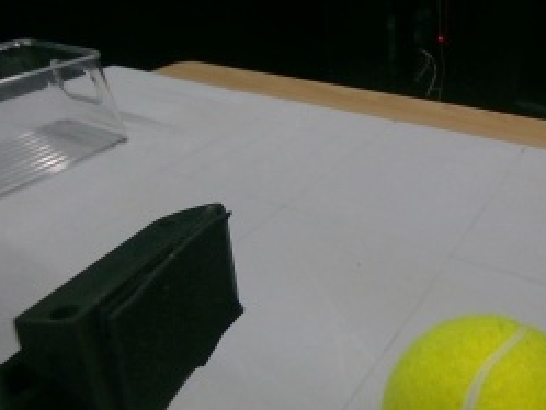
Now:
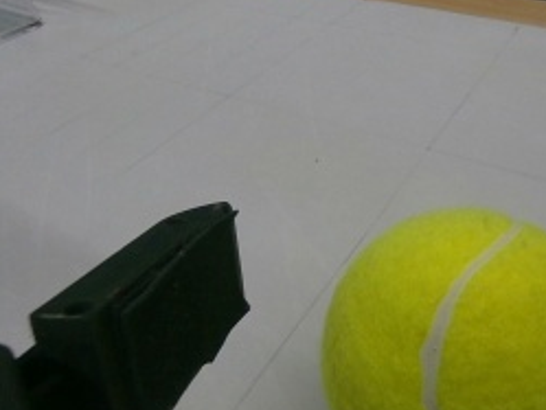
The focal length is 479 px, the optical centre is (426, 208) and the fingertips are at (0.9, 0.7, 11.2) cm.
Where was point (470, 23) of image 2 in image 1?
[483, 145]
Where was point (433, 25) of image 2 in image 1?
[452, 146]
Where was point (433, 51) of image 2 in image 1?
[452, 170]
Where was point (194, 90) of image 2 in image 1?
[255, 201]
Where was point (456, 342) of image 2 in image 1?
out of view
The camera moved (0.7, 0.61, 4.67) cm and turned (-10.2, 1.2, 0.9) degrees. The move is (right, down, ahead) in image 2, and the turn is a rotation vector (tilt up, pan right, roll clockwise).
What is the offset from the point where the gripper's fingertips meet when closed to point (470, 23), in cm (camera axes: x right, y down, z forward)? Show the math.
In image 1: (483, 145)
Lens distortion: small
Corrected for the turn = (483, 145) rotated by (10.2, -1.2, -0.9) degrees = (473, 55)
Shift in y = 55 - 23 = 32 px
Pixels from centre = 55 - 208 = -153 px
Depth = (focal length * move down - pixels from centre * move ahead) / shift = (479 * 0.61 - (-153) * 4.67) / 32 = (292.19 - (-714.51)) / 32 = 1006.7 / 32 = 31.5 cm
Right of the camera = (x - centre x) * depth / focal length = (470 - 426) * 31.5 / 479 = 2.9 cm
Down from the camera = (y - centre y) * depth / focal length = (23 - 208) * 31.5 / 479 = -12.2 cm
From the fingertips = (right, down, depth) - fingertips = (2.9, -12.2, 31.5) - (0.9, 0.7, 11.2) = (2.0, -12.9, 20.3) cm
Would the fingertips close on that exact spot? no
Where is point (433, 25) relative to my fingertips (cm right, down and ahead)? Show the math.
In image 1: (452, 146)
Lens distortion: small
Corrected for the turn = (452, 146) rotated by (10.2, -1.2, -0.9) degrees = (441, 56)
Shift in y = 56 - 25 = 31 px
Pixels from centre = 56 - 208 = -152 px
Depth = (focal length * move down - pixels from centre * move ahead) / shift = (479 * 0.61 - (-152) * 4.67) / 31 = (292.19 - (-709.84)) / 31 = 1002.03 / 31 = 32.3 cm
Right of the camera = (x - centre x) * depth / focal length = (433 - 426) * 32.3 / 479 = 0.5 cm
Down from the camera = (y - centre y) * depth / focal length = (25 - 208) * 32.3 / 479 = -12.3 cm
From the fingertips = (right, down, depth) - fingertips = (0.5, -12.3, 32.3) - (0.9, 0.7, 11.2) = (-0.4, -13.0, 21.1) cm
Would the fingertips close on that exact spot? no
